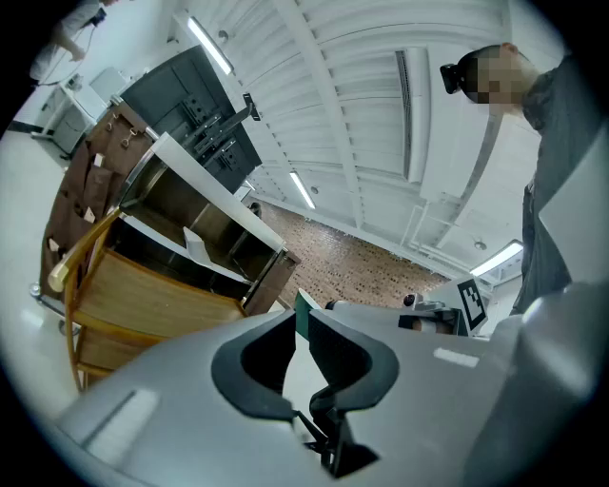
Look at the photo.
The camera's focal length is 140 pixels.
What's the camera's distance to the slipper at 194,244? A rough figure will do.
2 feet.

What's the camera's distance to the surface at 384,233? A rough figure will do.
11 feet.

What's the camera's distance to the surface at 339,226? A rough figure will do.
13 feet.

